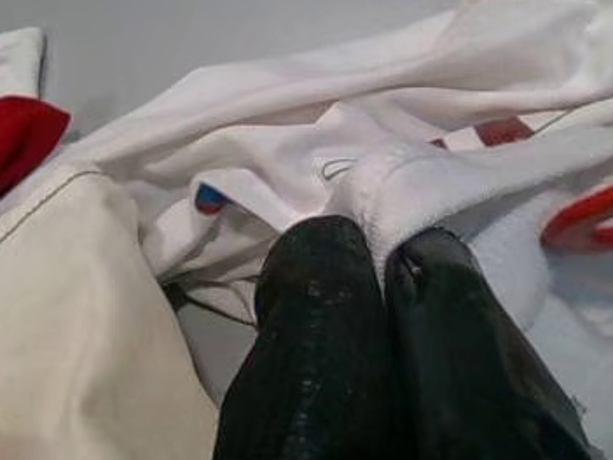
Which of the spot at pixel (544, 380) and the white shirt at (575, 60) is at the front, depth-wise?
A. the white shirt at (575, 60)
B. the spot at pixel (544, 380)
B
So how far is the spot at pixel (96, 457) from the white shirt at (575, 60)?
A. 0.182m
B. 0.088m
A
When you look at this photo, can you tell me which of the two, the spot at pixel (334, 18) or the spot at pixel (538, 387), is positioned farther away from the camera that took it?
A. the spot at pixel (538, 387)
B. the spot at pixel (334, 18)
B
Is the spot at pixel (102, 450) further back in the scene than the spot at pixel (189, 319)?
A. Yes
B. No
B
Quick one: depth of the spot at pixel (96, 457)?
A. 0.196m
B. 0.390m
A
